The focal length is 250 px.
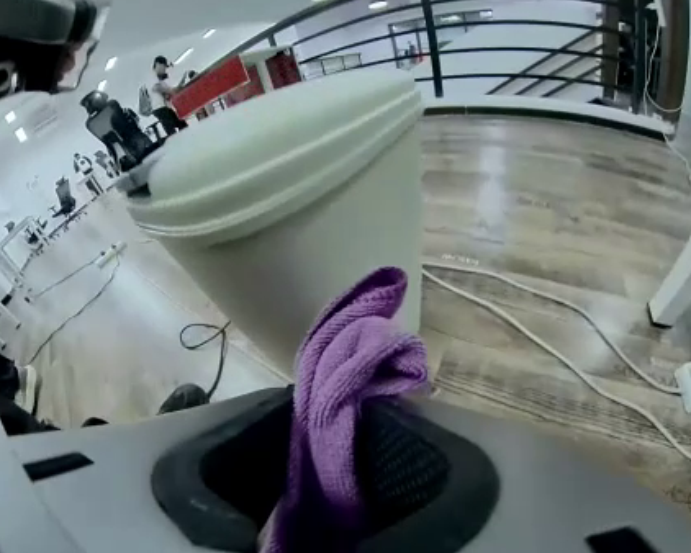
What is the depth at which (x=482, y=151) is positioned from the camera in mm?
951

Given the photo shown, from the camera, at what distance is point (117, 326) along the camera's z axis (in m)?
0.67

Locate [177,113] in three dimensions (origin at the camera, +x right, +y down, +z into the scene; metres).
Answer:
(-1.634, -1.609, 1.841)

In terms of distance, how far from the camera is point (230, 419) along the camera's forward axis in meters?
0.07

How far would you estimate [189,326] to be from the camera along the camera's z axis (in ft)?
1.94

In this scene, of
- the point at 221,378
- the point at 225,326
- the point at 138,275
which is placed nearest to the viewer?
the point at 221,378

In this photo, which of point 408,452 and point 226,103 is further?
point 226,103

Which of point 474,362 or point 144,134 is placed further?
point 144,134

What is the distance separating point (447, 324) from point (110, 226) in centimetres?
280.6

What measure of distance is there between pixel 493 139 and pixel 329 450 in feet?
4.63

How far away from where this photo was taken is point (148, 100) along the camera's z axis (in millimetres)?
2226

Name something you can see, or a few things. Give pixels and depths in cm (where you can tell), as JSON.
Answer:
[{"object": "trash bin", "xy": [289, 206]}, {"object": "purple cloth", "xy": [352, 372], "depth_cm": 9.1}]

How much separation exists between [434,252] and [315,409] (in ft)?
1.84

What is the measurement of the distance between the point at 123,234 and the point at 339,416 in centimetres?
212.0

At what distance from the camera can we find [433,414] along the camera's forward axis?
78 millimetres

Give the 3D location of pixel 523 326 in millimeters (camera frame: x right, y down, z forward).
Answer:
(325, 92, 400)

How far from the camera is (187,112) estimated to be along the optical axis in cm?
177.9

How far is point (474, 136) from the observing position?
110.7 cm
